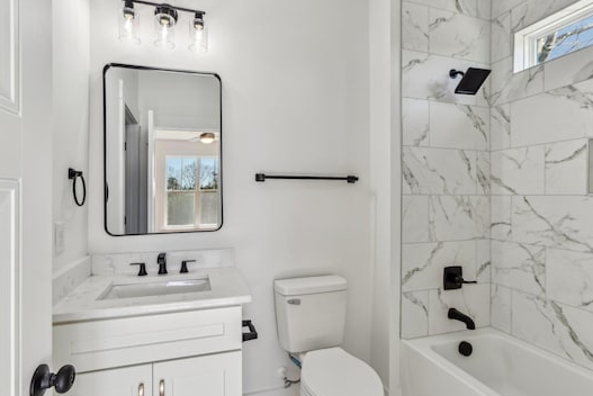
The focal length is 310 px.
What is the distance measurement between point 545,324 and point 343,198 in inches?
52.1

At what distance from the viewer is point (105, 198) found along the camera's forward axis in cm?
158

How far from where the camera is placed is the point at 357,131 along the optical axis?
2054mm

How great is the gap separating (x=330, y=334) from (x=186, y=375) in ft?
2.88

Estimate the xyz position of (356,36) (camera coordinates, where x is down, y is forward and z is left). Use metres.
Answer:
(-1.05, 2.06, -0.38)

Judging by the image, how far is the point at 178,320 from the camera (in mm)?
1192

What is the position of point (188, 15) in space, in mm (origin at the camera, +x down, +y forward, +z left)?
(-1006, 1706, 597)

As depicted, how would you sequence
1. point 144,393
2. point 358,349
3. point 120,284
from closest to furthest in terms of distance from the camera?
point 144,393 < point 120,284 < point 358,349

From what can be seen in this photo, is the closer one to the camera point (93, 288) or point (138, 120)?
point (93, 288)

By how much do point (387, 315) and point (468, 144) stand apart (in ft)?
3.97

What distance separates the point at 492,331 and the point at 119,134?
2.52 metres

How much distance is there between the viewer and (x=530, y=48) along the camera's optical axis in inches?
78.7

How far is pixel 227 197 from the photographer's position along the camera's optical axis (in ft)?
5.86

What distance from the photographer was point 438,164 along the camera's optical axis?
6.55 feet

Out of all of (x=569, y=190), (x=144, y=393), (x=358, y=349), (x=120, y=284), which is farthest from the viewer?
(x=358, y=349)

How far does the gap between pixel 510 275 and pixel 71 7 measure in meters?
2.76

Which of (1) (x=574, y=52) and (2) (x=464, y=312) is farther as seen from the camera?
(2) (x=464, y=312)

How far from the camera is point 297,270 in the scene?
6.28 feet

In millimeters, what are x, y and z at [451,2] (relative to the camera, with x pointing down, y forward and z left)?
(-1242, 2047, -984)

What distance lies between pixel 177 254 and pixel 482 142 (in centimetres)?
204

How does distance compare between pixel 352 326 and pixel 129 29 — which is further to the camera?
pixel 352 326

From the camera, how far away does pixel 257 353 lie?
1818 mm

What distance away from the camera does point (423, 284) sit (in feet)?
6.42
